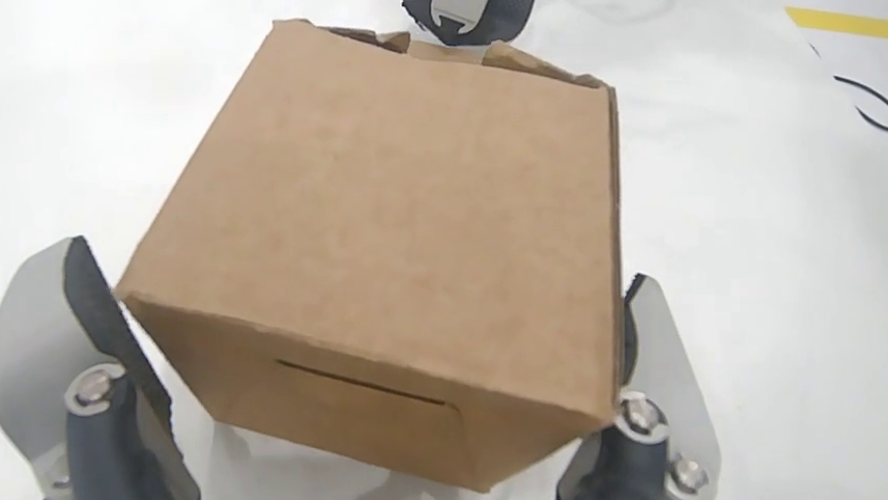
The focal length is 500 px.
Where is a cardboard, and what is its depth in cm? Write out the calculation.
Position in the image: (379, 267)
Opposite edges: (178, 181), (620, 305)
Apparent span = sqrt((620 - 178)^2 + (305 - 181)^2) = 459 px
Real span ≈ 8.5 cm
Distance from the camera = focal length * real span / apparent span = 500 * 8.5 / 459 = 9.3 cm
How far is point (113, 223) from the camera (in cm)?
18.3
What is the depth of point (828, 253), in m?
0.193
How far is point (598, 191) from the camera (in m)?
0.100
